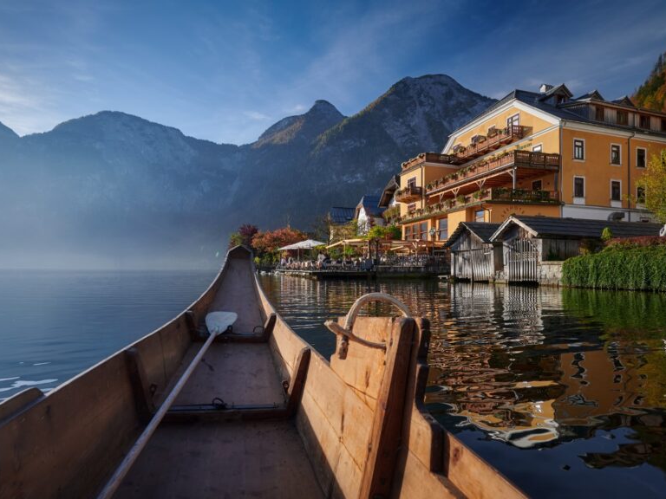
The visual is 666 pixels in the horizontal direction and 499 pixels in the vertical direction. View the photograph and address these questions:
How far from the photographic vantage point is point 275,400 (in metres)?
4.65

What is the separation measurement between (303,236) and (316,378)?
56.7 meters

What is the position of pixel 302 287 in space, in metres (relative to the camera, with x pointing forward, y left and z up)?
(28.53, 2.11, -2.59)

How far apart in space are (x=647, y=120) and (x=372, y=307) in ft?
108

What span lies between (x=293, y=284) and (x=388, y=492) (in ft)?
97.6

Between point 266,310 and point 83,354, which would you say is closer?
point 266,310

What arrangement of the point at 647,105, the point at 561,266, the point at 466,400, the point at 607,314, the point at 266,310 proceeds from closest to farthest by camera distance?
the point at 466,400 < the point at 266,310 < the point at 607,314 < the point at 561,266 < the point at 647,105

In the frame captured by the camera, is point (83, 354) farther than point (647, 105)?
No

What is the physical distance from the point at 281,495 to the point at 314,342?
22.8 ft

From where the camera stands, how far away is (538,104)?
112ft

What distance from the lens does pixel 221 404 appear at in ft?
13.7

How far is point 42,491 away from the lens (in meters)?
2.23

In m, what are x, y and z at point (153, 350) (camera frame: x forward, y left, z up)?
(4.79, 2.07, -1.17)

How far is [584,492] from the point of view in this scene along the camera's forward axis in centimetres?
314

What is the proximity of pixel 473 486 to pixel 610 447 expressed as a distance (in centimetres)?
300

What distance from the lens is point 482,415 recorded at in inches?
185

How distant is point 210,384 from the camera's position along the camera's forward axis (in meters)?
5.14

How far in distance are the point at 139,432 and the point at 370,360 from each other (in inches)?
93.8

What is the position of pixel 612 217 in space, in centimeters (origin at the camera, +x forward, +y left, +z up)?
(3200, -2133, 248)

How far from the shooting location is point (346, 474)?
8.51 feet

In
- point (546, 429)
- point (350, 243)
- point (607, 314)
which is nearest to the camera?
point (546, 429)

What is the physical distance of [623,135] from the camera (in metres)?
32.8

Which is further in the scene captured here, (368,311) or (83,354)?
(368,311)
